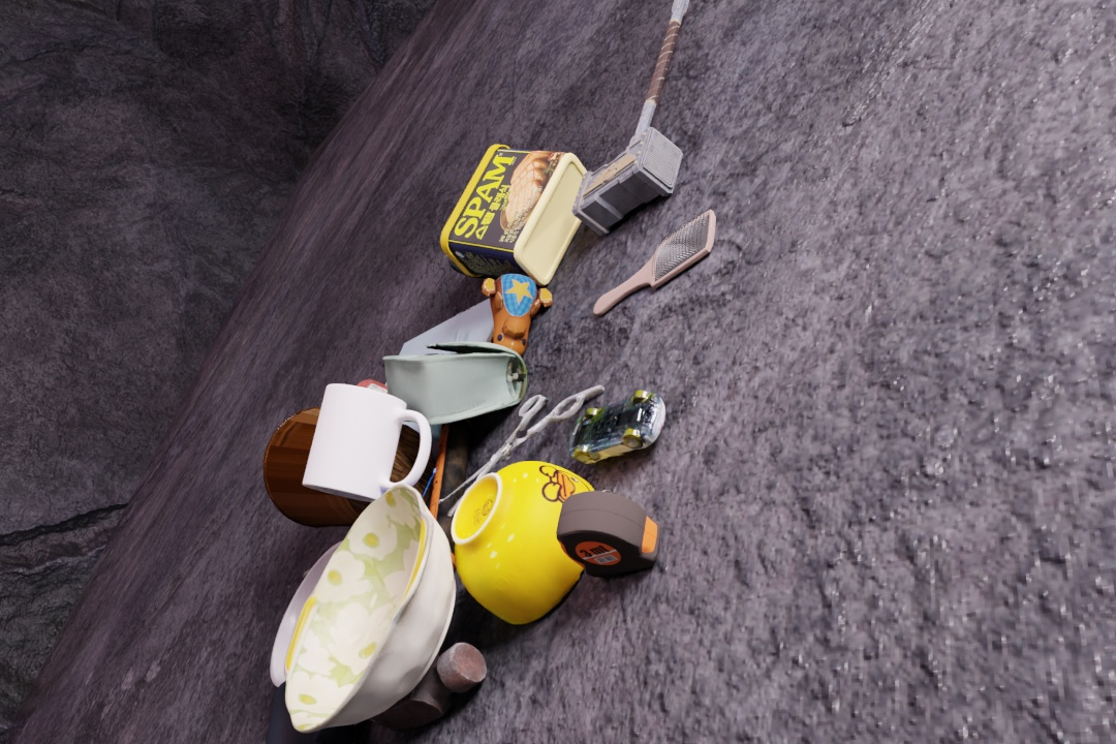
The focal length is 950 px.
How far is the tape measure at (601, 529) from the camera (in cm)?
59.4
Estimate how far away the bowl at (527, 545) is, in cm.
68.0
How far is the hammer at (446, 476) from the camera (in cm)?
81.1
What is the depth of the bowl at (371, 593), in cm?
69.8
